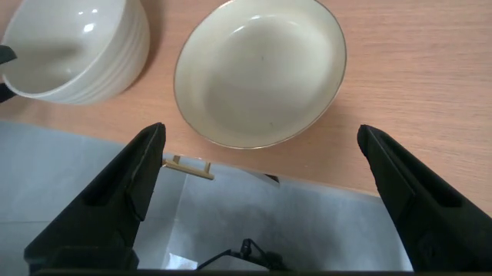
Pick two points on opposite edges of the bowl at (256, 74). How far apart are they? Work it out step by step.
True size ≈ 15.2 cm
Edges: (175, 74), (344, 74)
Size in the image = 344 − 175 = 169 px
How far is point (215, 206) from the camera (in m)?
1.038
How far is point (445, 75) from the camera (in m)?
0.201
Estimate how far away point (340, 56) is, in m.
0.208
